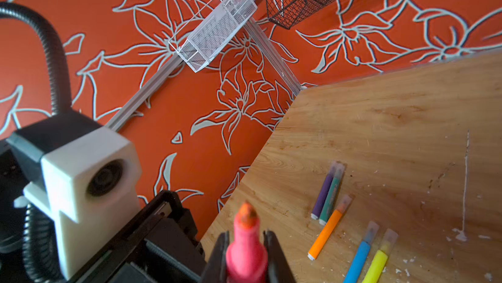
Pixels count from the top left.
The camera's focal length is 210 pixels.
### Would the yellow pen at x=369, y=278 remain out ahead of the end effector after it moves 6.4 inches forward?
nope

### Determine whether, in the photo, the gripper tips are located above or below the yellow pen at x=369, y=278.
above

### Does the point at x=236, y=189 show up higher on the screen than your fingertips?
yep

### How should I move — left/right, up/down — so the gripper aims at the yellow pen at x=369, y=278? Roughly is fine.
7 inches right; 9 inches down

